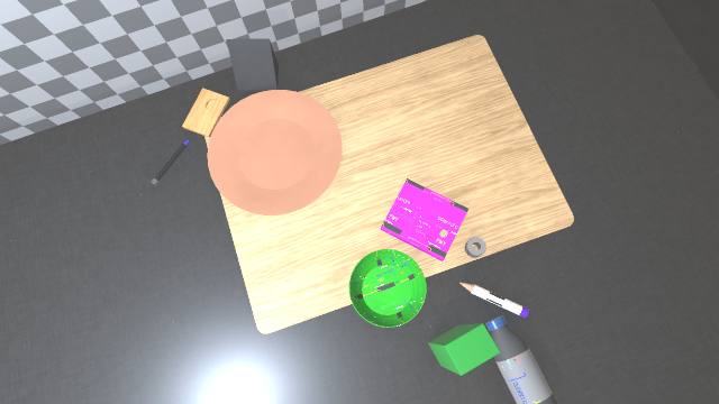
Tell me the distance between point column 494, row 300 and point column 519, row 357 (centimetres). 10 cm
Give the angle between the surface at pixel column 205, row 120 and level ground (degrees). 0 deg
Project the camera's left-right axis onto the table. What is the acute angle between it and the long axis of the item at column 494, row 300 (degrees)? 25 deg
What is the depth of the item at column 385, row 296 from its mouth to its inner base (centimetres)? 4 cm
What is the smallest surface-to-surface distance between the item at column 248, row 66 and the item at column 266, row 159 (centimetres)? 2 cm
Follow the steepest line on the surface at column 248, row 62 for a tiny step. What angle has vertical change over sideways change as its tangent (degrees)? 58 deg
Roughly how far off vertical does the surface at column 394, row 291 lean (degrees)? 90 deg
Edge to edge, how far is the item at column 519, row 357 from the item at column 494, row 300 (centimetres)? 2 cm
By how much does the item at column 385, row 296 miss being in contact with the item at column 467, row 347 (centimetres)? 5 cm
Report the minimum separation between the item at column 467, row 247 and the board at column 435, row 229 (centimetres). 2 cm
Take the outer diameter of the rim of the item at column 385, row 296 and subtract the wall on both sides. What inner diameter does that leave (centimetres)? 12 cm
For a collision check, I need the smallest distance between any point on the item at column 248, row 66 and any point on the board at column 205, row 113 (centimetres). 2 cm
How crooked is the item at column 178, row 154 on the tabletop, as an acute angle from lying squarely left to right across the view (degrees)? 57 deg
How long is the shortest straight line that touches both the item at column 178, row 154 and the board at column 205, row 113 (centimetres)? 2 cm
